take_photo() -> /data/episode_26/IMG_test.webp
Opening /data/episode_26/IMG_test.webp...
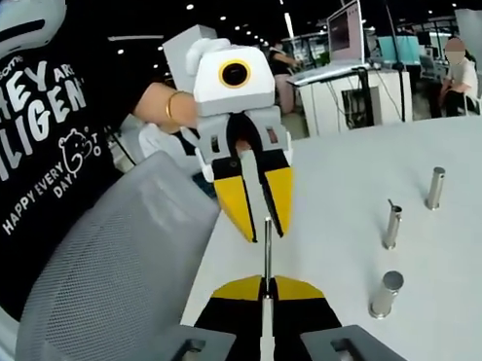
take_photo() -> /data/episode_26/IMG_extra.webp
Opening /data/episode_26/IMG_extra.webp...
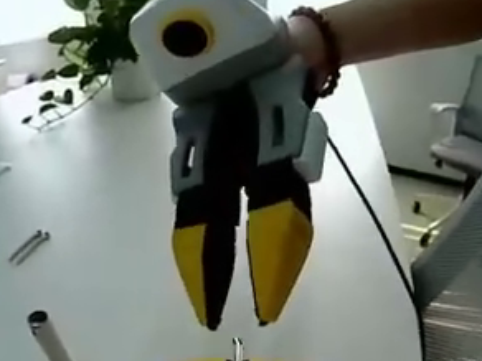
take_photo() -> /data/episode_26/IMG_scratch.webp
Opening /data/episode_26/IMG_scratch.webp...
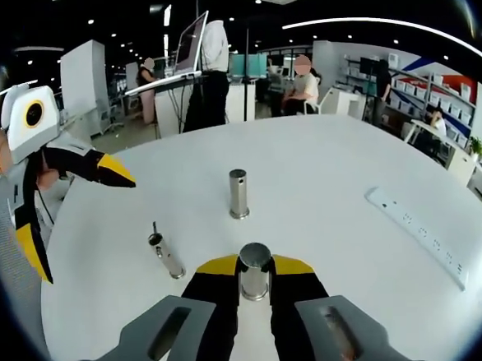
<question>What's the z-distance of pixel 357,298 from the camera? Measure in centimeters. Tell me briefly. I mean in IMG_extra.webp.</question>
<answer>27 centimetres from the camera.</answer>
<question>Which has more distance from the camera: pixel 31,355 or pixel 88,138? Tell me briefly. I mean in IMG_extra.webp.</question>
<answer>Pixel 88,138 is more distant.</answer>
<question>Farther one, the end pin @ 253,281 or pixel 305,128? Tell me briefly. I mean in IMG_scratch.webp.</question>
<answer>Pixel 305,128 lies farther out.</answer>
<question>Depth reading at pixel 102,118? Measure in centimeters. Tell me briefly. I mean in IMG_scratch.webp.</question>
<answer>297 centimetres or so.</answer>
